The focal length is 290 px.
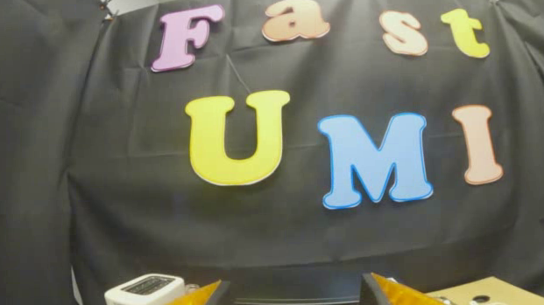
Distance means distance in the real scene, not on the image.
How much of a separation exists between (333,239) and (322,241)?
0.03 m

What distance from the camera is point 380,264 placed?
0.74 m

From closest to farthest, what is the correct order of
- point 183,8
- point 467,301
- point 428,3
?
point 467,301 < point 428,3 < point 183,8

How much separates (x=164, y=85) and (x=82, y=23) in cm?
69.0

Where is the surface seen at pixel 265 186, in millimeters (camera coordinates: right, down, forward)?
(-19, 115, 825)

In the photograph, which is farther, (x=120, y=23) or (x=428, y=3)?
(x=120, y=23)

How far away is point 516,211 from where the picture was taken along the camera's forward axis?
2.352 feet

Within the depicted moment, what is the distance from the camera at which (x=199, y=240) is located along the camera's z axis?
80.8cm

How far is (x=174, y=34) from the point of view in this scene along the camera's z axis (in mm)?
1077

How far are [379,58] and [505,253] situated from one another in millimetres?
957

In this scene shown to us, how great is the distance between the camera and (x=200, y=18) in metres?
1.10

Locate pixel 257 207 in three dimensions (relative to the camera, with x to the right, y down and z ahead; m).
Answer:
(-0.045, 0.185, 0.814)

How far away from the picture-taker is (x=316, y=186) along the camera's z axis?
81.3 cm

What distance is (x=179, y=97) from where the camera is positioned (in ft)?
3.13

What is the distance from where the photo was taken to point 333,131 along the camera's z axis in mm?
851

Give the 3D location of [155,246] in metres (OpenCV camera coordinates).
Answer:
(-0.384, 0.347, 0.814)

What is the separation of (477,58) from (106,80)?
155.2 centimetres

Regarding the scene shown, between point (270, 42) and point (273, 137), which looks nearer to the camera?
point (273, 137)

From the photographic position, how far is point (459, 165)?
30.87 inches

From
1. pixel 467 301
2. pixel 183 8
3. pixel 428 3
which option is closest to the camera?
pixel 467 301

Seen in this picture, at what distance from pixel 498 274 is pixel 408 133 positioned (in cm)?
71.1

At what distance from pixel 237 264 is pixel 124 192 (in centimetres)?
46.2

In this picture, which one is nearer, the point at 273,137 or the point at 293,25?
the point at 273,137
